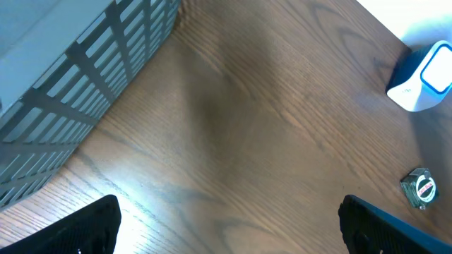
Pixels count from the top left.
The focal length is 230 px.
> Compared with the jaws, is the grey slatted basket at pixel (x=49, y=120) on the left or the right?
left
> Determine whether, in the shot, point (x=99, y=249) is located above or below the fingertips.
below
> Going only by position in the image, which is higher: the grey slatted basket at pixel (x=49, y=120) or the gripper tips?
the grey slatted basket at pixel (x=49, y=120)
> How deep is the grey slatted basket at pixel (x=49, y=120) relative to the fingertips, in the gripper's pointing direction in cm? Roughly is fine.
10 cm
